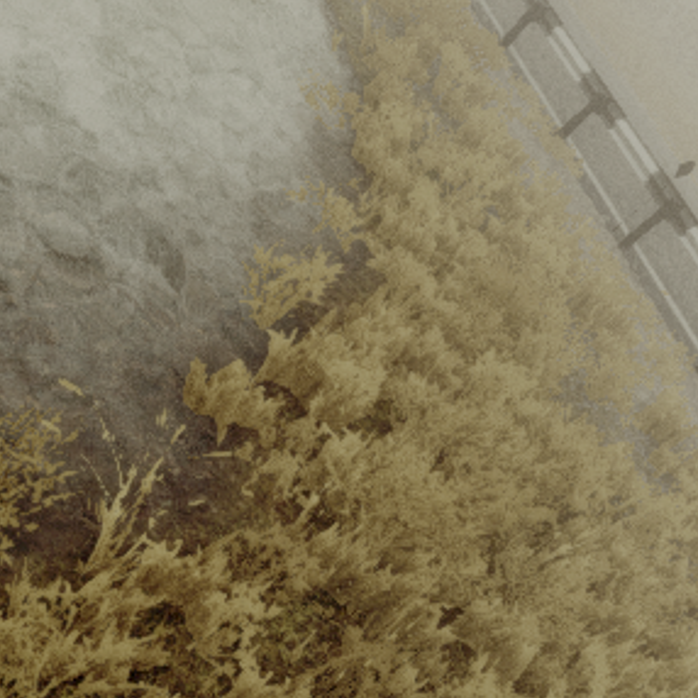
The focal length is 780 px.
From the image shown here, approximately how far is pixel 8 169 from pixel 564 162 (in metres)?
7.87

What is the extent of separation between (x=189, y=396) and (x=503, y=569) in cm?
217

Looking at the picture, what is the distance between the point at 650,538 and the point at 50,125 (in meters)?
4.99

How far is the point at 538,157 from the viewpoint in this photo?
10.0 metres

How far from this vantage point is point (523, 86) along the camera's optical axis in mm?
11270

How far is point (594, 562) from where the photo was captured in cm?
481

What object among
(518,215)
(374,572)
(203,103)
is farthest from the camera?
(518,215)

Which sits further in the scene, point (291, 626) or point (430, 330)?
point (430, 330)

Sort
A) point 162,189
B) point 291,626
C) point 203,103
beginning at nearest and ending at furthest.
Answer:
point 291,626 → point 162,189 → point 203,103

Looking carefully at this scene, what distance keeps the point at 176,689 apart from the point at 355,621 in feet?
3.22

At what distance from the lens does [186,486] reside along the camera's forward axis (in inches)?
143

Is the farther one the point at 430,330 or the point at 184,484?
the point at 430,330

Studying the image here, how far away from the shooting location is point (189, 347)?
423 cm

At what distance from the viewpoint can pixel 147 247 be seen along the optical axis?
4593mm

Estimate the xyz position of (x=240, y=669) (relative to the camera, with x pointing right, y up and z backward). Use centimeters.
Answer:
(-42, -131, -319)

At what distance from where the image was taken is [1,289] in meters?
3.78

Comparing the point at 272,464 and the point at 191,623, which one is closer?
the point at 191,623

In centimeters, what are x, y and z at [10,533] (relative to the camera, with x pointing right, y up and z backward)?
(-120, -68, -303)

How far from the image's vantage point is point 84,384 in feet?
12.1

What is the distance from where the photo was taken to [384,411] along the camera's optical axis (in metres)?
4.90

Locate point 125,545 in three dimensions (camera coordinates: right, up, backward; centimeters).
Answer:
(-87, -80, -326)

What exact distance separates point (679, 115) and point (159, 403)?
21.2 meters

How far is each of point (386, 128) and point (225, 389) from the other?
4019 millimetres
